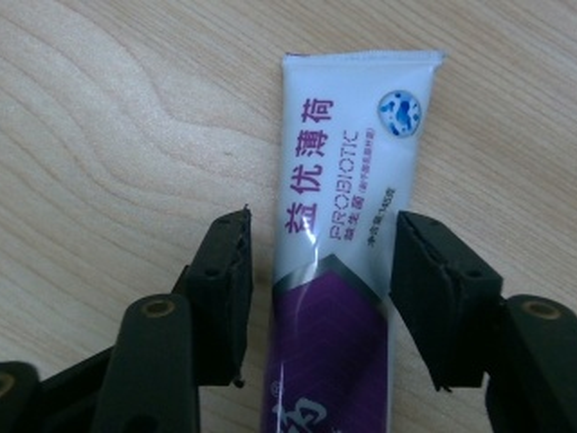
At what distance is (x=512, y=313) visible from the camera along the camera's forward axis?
6.4 centimetres

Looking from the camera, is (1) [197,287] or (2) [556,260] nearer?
(1) [197,287]

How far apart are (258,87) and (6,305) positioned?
9.8 cm

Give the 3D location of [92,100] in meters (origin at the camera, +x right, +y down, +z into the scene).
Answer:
(-0.060, -0.036, 0.120)

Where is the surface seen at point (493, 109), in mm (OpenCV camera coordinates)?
(67, -35, 127)

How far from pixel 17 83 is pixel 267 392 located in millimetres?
116

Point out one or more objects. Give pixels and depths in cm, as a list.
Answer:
- wooden table (42,136): 11.7 cm
- toothpaste tube (339,269): 9.8 cm

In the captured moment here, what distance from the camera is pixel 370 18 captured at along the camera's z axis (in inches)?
5.03

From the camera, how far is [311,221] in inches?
3.86

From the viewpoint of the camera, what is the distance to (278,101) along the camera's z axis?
12.3cm

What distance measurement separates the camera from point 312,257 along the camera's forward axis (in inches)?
3.80

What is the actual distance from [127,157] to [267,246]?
50 millimetres

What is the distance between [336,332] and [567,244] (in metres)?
0.084

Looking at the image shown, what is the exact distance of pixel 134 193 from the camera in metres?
0.117

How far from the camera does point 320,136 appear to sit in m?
0.104

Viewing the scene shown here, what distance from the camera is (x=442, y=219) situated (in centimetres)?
12.2
